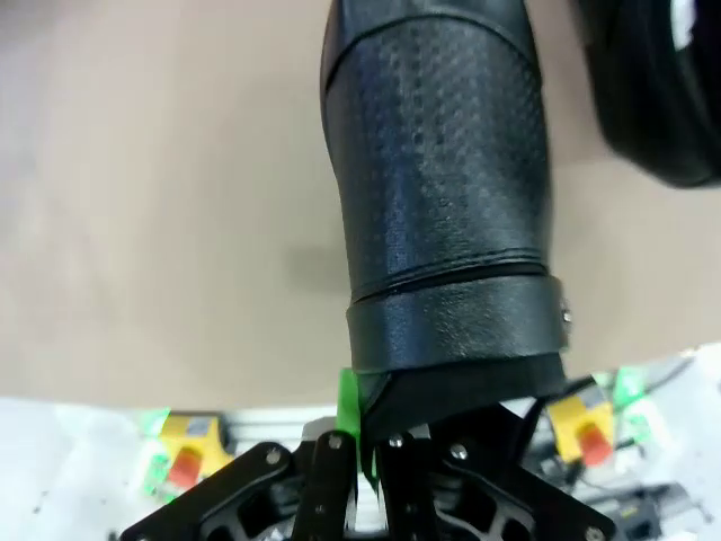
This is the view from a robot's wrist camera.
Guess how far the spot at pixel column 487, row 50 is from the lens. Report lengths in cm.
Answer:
9.1
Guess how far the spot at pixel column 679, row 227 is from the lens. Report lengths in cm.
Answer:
23.1
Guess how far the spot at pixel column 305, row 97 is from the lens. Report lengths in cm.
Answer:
20.6
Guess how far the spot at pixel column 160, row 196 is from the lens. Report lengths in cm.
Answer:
23.0
